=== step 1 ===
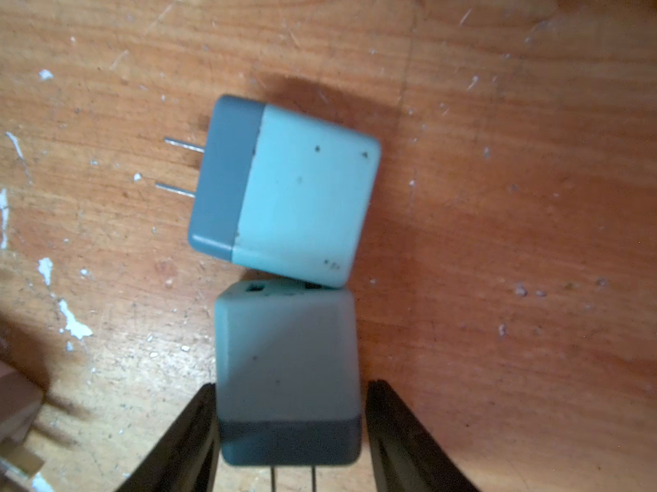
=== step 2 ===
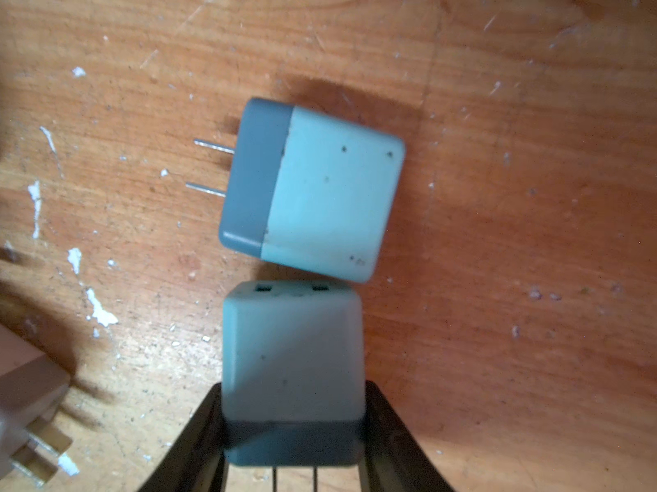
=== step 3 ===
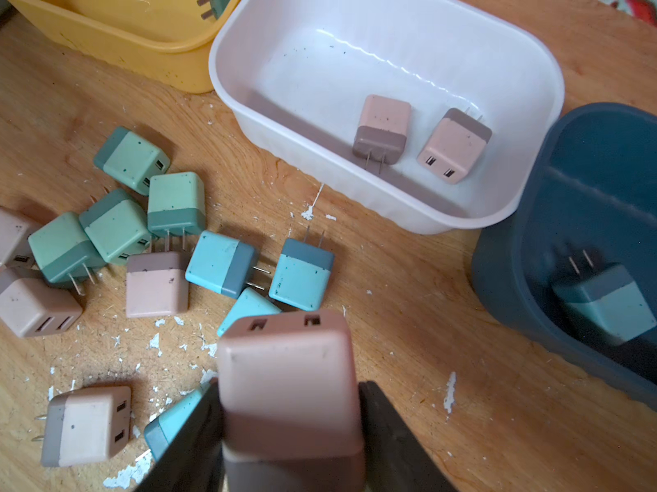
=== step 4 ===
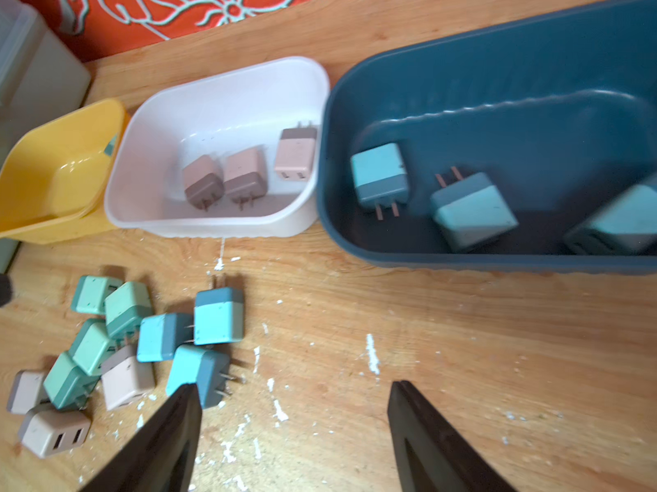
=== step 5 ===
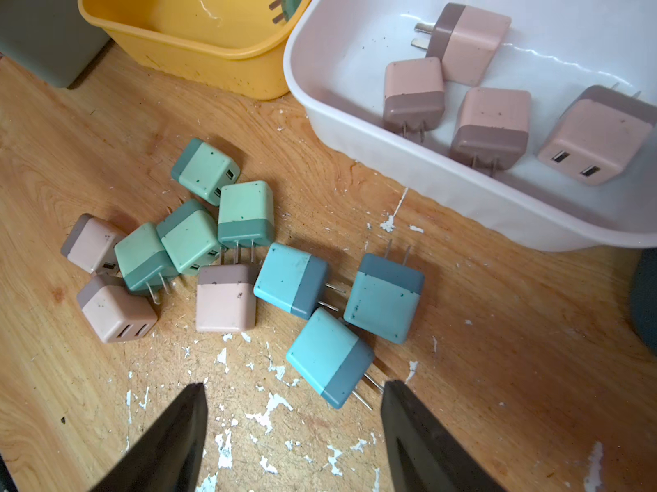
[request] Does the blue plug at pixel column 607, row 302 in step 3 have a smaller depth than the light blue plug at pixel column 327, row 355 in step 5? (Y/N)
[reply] N
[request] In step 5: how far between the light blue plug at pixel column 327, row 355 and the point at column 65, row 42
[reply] About 416 mm
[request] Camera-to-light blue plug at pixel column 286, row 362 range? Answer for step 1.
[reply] About 76 mm
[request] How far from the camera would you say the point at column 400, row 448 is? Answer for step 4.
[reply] About 94 mm
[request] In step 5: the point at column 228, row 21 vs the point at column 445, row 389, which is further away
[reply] The point at column 228, row 21
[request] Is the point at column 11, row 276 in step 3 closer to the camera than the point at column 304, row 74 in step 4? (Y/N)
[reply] Y
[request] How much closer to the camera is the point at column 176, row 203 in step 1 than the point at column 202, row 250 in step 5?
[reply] 114 mm
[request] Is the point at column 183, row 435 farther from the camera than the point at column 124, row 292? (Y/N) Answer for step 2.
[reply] N
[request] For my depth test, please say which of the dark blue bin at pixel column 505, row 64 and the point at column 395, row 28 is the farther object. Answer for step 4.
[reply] The point at column 395, row 28
